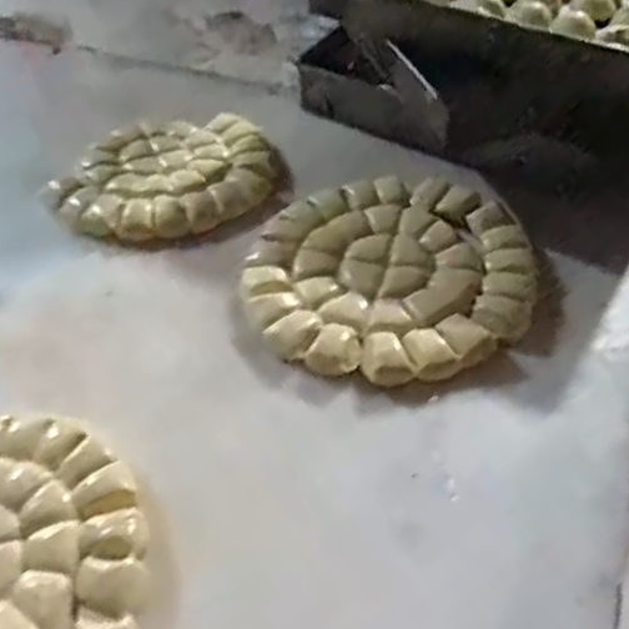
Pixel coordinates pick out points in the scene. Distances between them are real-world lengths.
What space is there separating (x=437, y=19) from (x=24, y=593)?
73.7 centimetres

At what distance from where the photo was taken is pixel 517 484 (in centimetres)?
67.1

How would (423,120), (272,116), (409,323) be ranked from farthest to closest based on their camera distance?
(272,116)
(423,120)
(409,323)

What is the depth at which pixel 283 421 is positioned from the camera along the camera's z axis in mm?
718

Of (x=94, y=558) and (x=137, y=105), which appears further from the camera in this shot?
(x=137, y=105)

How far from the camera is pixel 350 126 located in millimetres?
1079

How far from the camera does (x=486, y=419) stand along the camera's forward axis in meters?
0.71

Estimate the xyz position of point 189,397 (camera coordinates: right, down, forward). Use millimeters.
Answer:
(-116, 76, 743)

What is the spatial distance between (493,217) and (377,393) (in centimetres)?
27.2

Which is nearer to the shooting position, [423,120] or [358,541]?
[358,541]

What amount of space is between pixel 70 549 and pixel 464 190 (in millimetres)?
612

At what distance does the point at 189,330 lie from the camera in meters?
0.80

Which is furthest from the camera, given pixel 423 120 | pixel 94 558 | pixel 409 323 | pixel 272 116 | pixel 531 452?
pixel 272 116

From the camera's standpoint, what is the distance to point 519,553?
63.5 cm

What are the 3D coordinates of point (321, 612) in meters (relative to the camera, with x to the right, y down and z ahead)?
(0.005, 0.223, 0.614)

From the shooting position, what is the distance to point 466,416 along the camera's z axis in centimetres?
71.4

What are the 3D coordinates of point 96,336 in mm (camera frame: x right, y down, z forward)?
(-220, 22, 807)

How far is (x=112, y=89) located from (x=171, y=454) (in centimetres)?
65.8

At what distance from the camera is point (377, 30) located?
0.99 meters

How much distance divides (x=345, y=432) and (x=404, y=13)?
537 millimetres

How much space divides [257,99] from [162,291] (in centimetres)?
40.4

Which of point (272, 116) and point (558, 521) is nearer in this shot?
point (558, 521)

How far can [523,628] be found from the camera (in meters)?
0.59
